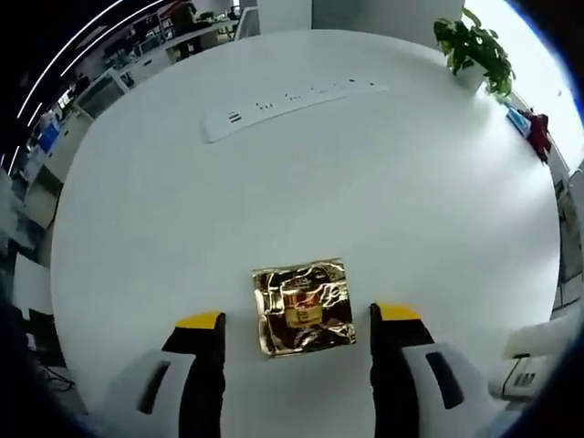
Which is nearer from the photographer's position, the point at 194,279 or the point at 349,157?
the point at 194,279

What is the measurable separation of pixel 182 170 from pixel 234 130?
0.250ft

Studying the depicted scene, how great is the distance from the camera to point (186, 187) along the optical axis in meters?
0.17

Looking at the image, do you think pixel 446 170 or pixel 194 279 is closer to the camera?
pixel 194 279

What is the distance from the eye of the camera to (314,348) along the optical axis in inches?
4.35

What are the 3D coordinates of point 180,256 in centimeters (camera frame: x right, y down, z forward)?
(-9.9, 3.3, 14.3)

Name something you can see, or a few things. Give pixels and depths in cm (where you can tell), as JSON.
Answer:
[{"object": "crinkled gold foil sachet", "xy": [303, 307], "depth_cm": 12.2}, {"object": "white table", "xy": [365, 201], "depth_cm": 16.0}, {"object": "potted plant", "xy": [474, 46]}, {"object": "white power strip", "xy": [274, 105], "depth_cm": 22.5}]

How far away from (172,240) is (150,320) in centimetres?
8.0

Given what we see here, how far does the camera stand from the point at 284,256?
142 millimetres

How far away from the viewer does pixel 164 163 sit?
0.19 meters

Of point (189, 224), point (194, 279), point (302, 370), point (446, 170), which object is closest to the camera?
point (302, 370)

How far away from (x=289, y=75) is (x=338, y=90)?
98 mm

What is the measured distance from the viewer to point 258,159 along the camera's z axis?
0.599ft

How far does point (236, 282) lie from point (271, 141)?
0.469 feet

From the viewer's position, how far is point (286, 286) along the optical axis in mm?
129

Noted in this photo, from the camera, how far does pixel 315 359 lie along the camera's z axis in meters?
0.11

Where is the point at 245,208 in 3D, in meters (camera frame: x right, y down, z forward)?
(-0.042, -0.009, 0.160)

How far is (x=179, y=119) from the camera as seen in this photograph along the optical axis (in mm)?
231
